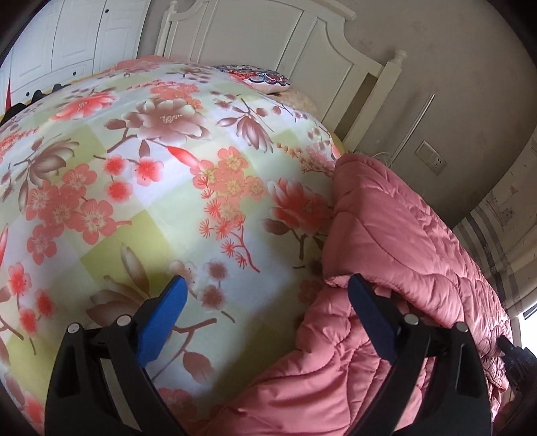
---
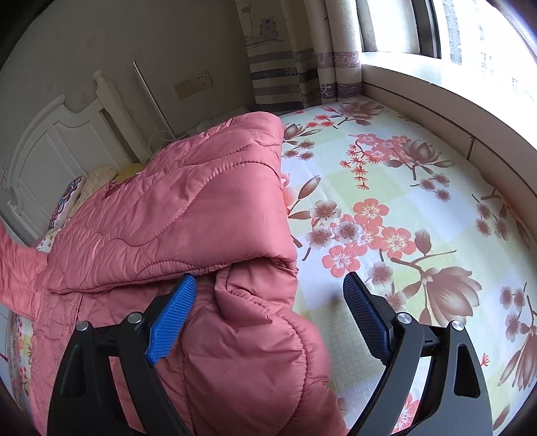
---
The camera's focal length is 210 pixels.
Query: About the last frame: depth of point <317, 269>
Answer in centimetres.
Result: 14.1 cm
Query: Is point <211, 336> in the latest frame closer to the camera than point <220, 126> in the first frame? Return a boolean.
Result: true
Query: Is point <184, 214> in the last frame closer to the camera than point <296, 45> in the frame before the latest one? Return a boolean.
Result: true
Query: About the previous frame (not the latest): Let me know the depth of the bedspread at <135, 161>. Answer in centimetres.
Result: 13.0 cm
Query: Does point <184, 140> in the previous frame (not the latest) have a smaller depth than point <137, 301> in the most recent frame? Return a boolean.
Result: false
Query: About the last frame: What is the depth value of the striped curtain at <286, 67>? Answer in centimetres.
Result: 52.6 cm
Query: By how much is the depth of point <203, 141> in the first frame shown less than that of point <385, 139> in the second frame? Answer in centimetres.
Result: 3.7 cm
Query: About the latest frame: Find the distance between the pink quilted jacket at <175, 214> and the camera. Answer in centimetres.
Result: 13.4 cm
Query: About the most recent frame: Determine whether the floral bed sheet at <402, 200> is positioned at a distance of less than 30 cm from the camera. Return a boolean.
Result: true
